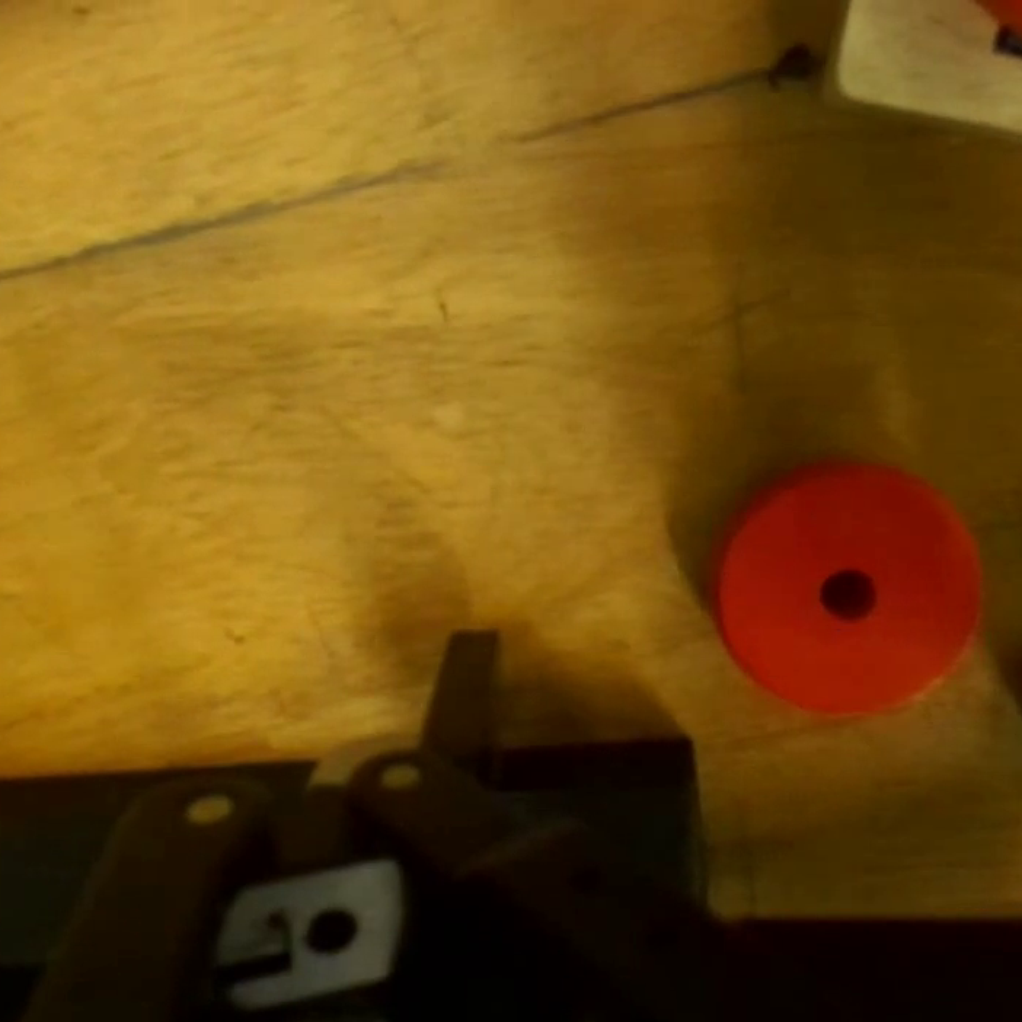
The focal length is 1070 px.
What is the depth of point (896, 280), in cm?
14.5
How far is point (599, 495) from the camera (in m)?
0.156
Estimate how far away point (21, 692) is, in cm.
17.2
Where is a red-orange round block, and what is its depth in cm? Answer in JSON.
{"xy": [846, 569], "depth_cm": 14.6}
